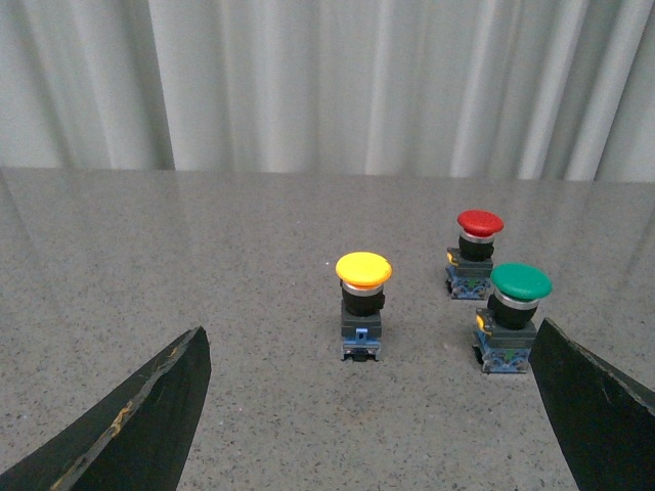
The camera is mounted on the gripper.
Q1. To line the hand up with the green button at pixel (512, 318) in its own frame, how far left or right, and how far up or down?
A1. right by 4.5 inches and down by 4.2 inches

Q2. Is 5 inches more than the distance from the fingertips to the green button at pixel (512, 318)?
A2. no

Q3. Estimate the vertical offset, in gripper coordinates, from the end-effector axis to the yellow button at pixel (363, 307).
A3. down by 4.2 inches

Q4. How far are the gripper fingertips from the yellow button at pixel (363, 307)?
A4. 7.2 inches

